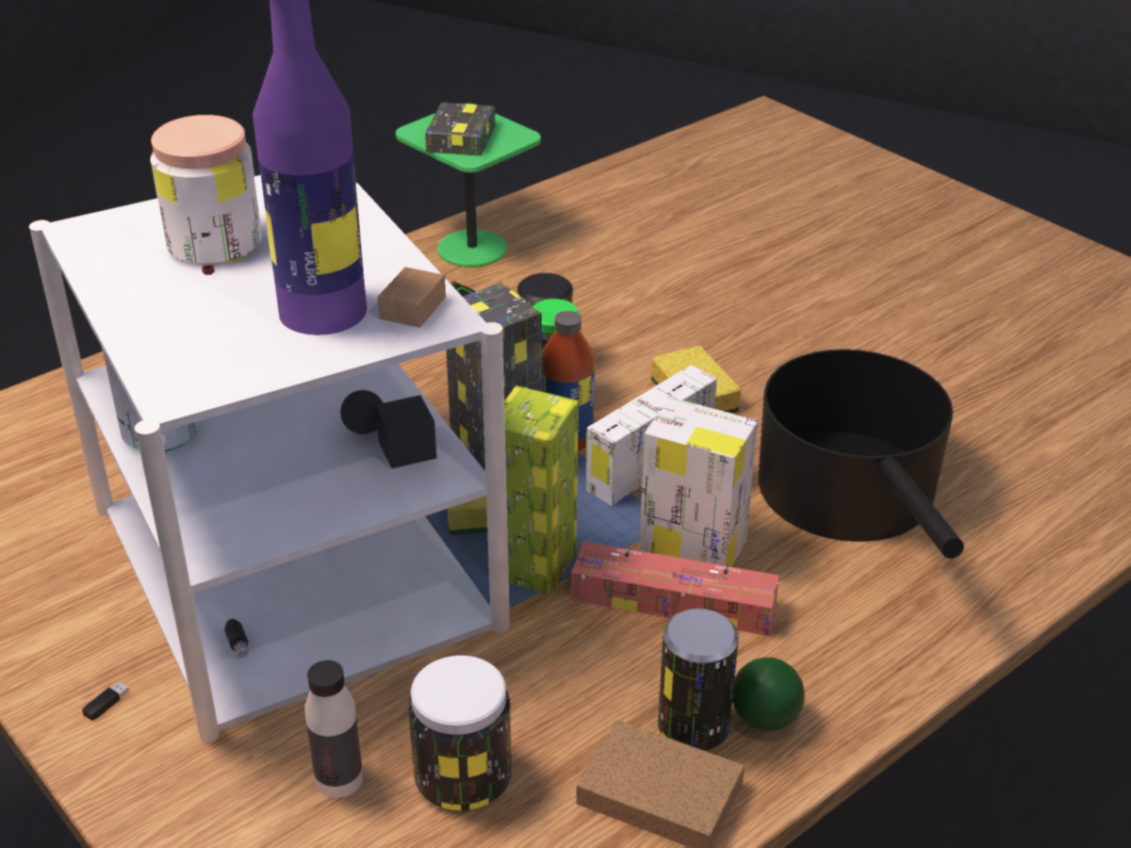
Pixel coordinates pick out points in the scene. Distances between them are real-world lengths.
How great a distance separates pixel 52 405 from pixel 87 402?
0.324 meters

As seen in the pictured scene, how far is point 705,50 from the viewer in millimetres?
4354

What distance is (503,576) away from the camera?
4.706 feet

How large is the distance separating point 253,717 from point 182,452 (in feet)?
0.843

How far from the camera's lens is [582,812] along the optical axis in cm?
130.0

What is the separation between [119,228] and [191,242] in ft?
0.382

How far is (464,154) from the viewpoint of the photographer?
75.80 inches

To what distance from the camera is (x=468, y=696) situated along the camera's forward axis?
4.128 feet

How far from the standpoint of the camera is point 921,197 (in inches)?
87.16

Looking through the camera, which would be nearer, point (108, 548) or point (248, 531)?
point (248, 531)

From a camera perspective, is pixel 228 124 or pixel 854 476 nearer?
pixel 228 124

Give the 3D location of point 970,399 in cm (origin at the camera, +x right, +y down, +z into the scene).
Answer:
(48.7, -3.0, 180.0)

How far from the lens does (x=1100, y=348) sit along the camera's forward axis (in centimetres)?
189.1

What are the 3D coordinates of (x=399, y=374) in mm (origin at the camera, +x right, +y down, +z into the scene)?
(-169, -50, 1521)

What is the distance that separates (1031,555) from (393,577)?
667mm

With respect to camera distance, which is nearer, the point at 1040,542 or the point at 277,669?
the point at 277,669

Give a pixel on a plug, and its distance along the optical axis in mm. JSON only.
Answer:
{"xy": [237, 637], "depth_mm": 1434}

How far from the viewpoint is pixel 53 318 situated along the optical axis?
147.0 cm
